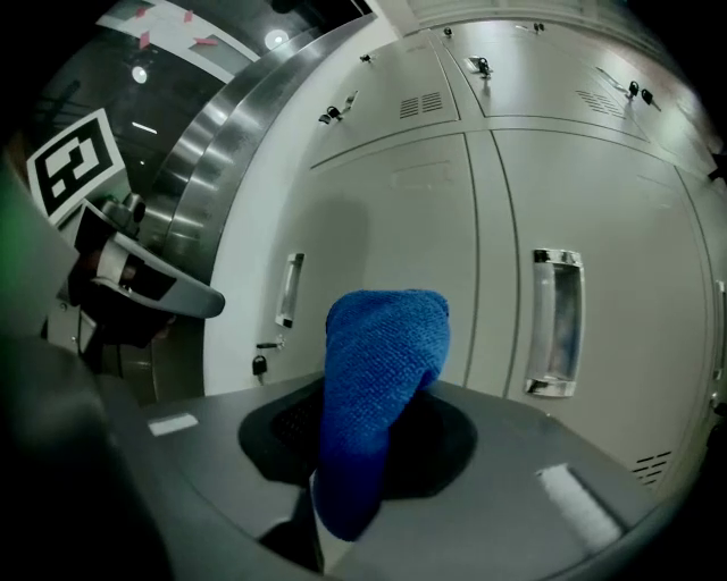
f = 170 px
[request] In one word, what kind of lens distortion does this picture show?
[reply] Fisheye.
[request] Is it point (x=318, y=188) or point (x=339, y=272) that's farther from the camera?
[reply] point (x=318, y=188)
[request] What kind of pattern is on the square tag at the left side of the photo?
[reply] It has a blocky black and white pattern, like a printed marker code.
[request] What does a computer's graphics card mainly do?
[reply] It mainly processes and produces the images shown on the screen.
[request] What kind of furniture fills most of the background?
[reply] Pale metal lockers or cabinets
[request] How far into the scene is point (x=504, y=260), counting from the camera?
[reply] 0.108m
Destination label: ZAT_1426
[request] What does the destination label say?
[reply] The destination label says ZAT_1426.
